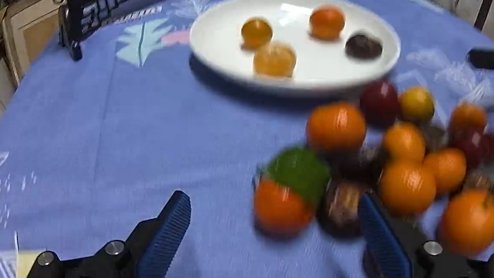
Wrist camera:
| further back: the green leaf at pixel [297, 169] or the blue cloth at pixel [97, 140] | the blue cloth |
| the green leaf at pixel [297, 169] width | 36 millimetres |
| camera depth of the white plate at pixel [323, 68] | 287 millimetres |
